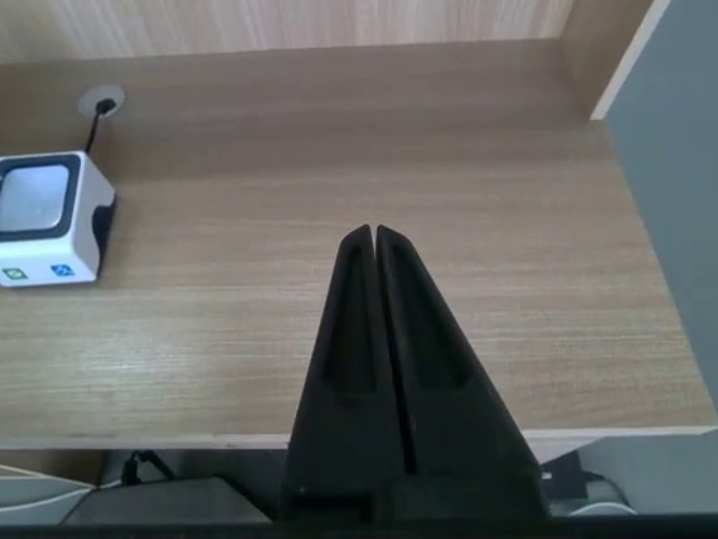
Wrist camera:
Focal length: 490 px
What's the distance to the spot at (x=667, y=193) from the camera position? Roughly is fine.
Approximately 1.36 meters
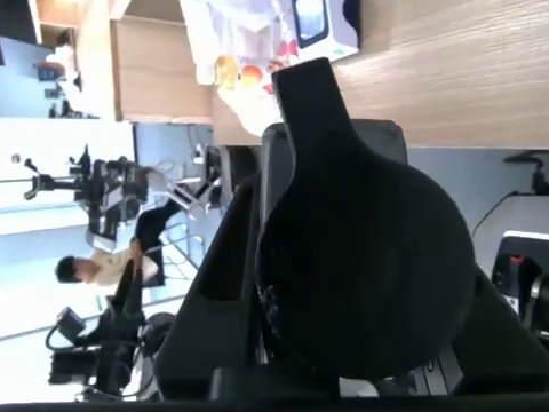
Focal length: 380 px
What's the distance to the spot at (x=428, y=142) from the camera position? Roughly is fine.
Approximately 0.46 meters
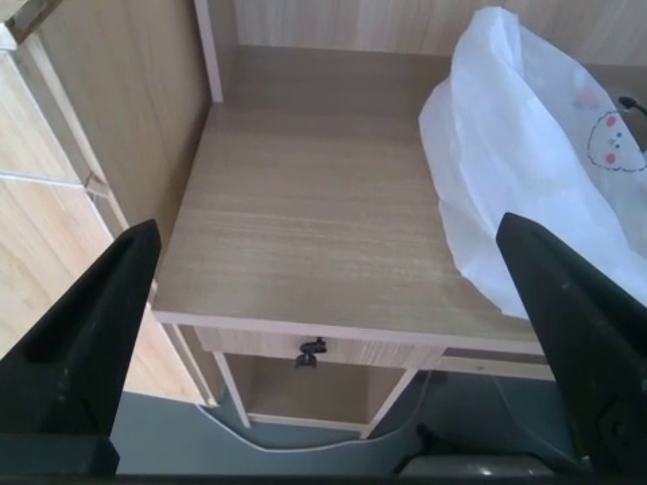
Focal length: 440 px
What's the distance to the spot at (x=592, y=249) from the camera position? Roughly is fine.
Approximately 0.41 meters
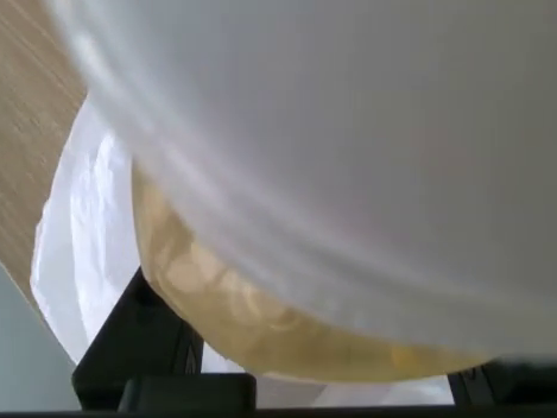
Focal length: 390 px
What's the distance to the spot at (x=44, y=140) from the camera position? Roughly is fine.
Approximately 0.27 meters
